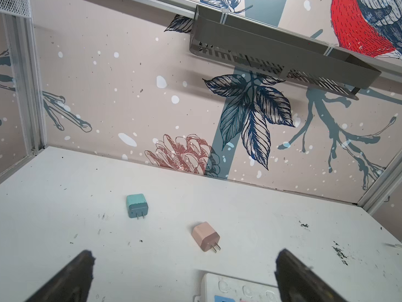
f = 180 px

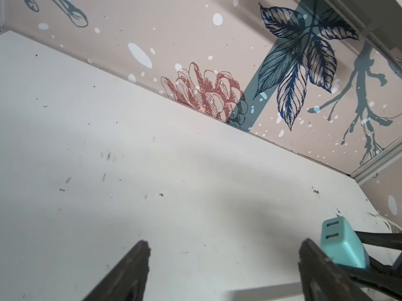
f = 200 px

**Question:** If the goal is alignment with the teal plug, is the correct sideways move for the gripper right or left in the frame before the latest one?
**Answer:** Left.

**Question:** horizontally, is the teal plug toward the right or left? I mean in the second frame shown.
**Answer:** Right.

